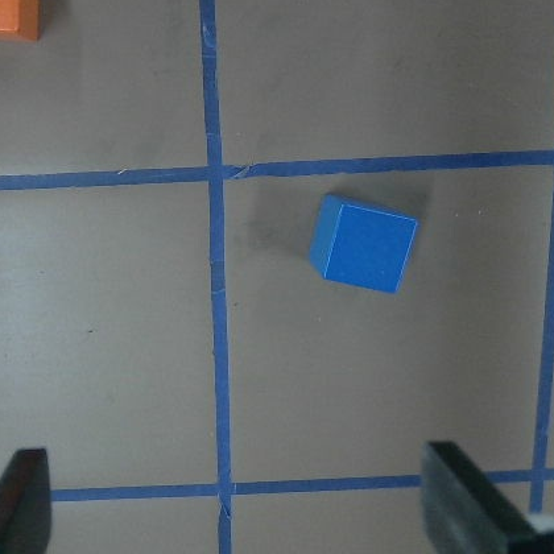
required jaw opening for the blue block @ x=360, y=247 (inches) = 2.4
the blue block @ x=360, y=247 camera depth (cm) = 37.8
